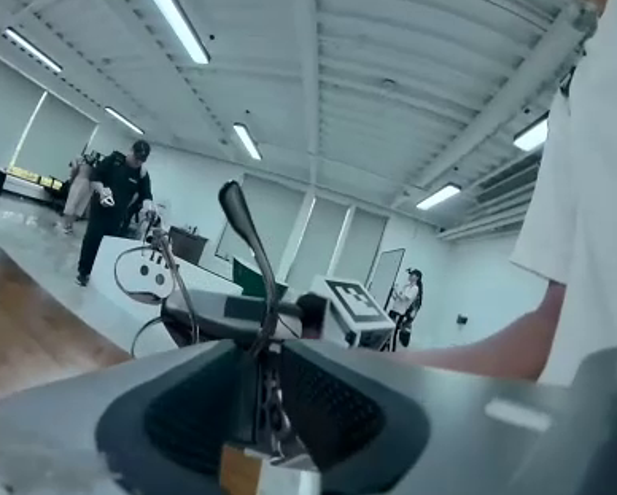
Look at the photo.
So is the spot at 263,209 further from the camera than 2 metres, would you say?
yep
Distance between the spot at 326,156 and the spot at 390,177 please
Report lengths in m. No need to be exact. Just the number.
1.1
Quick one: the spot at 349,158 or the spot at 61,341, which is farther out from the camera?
spot at 349,158
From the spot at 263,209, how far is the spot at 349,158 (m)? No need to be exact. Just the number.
1.8
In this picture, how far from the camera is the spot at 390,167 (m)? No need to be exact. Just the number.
3.7
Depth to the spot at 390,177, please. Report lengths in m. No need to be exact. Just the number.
4.0
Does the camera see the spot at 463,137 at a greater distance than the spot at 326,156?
nope
